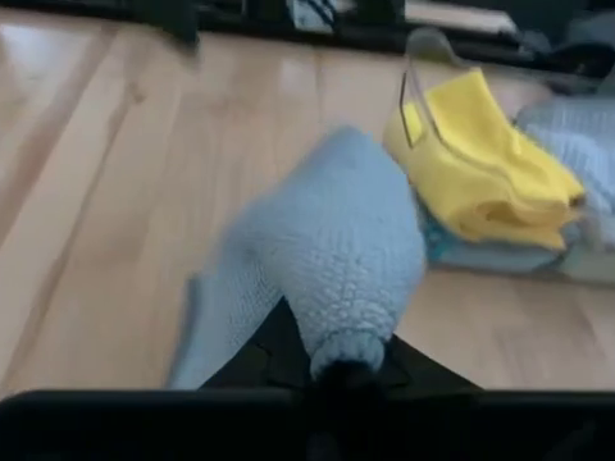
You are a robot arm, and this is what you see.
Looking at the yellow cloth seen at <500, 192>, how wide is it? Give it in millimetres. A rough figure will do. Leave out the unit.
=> 125
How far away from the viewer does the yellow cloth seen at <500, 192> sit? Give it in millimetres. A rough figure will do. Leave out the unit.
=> 262
